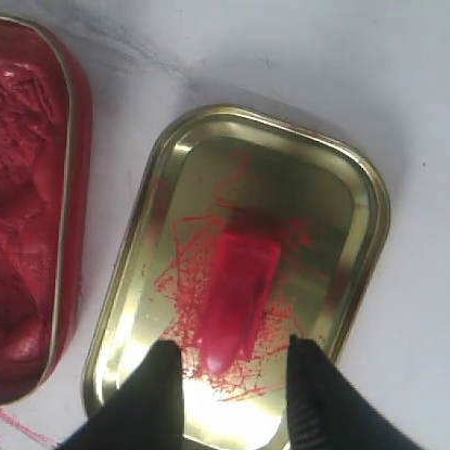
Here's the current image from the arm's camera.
<question>What's the left-right separation from the fingertips to the gold tray at (x=225, y=165)?</question>
<answer>0.003 m left</answer>
<question>how far in front of the tool tip is the gold tray at (x=225, y=165), along the approach</question>
<answer>0.085 m</answer>
<question>What vertical jog, in the tool frame, puts the fingertips in line with the gold tray at (x=225, y=165)?</question>
<answer>0.029 m up</answer>
